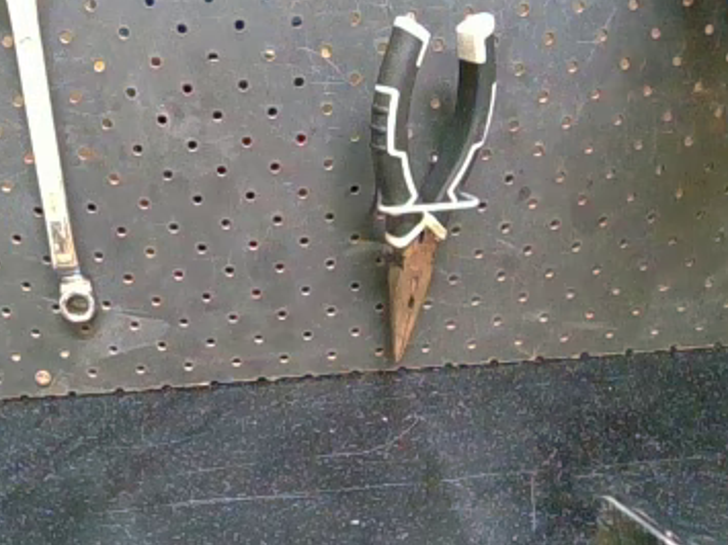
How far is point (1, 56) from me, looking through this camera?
281mm

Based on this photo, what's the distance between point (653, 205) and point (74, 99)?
295mm

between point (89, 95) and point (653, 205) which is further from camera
Point (653, 205)

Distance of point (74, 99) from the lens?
295mm

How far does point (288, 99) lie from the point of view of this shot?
315mm

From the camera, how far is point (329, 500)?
297mm

